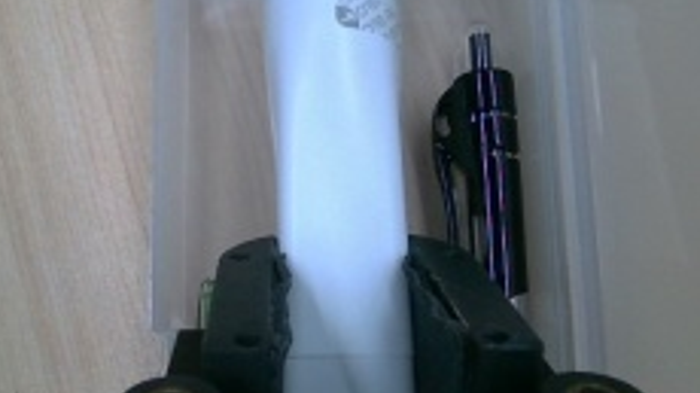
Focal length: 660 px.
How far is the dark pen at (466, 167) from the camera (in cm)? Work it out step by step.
Actual size ≈ 1.5 cm
Edge pixels: (437, 170), (519, 164)
Apparent size = √((519 - 437)² + (170 - 164)²) = 82 px
Depth = focal length × actual size / apparent size = 660 × 1.5 / 82 = 12.1 cm
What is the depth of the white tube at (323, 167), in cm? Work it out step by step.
Actual size ≈ 1.7 cm
Edge pixels: (277, 170), (401, 164)
Apparent size = √((401 - 277)² + (170 - 164)²) = 124 px
Depth = focal length × actual size / apparent size = 660 × 1.7 / 124 = 9.0 cm
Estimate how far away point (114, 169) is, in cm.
14.0
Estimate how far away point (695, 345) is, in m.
0.13
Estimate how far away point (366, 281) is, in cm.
8.6
